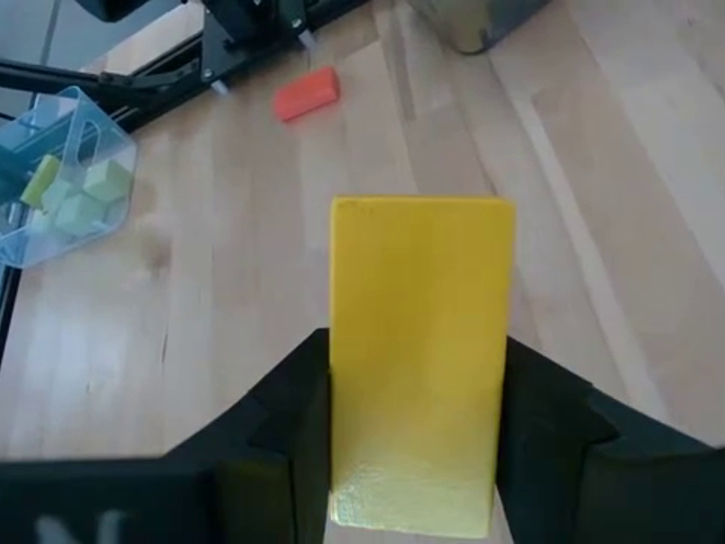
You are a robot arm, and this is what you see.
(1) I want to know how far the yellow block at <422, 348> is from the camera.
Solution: 92 millimeters
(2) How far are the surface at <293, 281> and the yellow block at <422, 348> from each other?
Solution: 292 millimeters
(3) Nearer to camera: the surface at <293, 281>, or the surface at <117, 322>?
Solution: the surface at <293, 281>
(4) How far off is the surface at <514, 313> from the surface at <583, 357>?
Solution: 45 millimeters
